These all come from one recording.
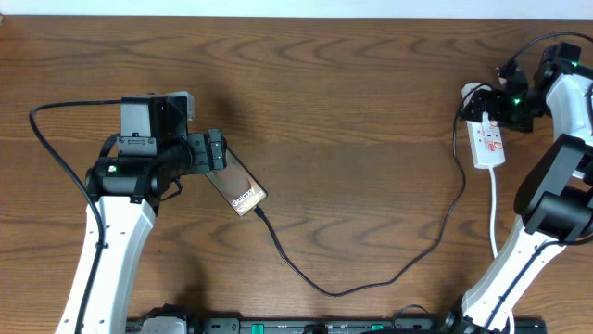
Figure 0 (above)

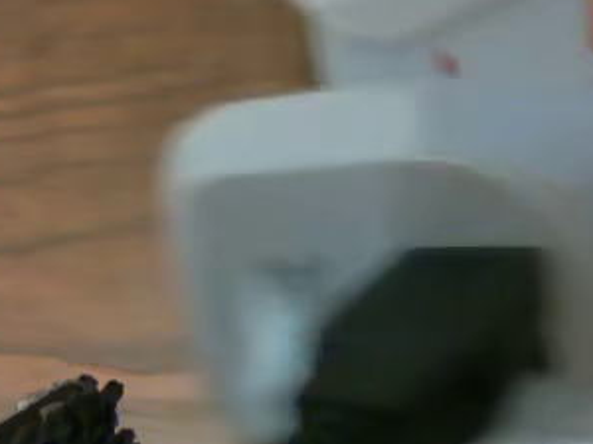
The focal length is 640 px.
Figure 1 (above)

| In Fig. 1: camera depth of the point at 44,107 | 0.168 metres. |
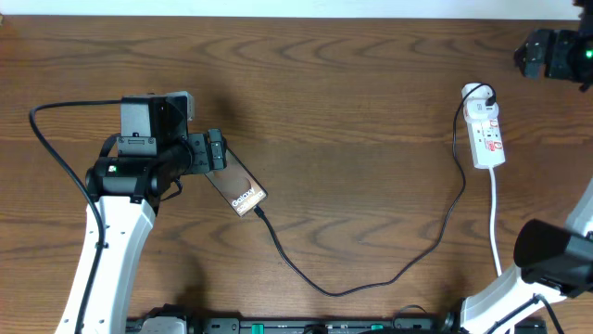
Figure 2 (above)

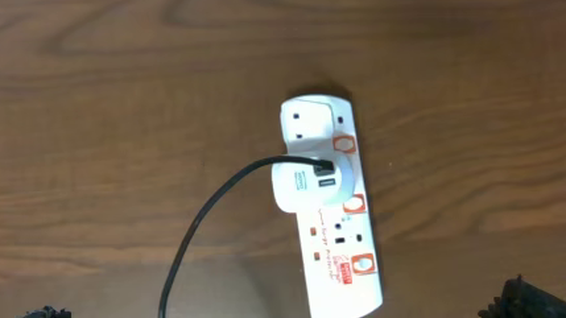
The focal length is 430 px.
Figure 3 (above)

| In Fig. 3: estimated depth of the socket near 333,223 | 0.385 metres. |
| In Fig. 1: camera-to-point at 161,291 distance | 0.170 metres. |
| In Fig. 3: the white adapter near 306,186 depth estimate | 0.361 metres. |
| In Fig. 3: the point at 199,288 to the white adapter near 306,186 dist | 0.153 metres. |
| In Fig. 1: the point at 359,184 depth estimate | 0.071 metres. |
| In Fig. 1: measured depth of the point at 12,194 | 0.182 metres. |
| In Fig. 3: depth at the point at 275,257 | 0.411 metres. |
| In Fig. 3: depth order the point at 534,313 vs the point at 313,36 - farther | The point at 313,36. |
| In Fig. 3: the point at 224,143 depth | 0.430 metres. |
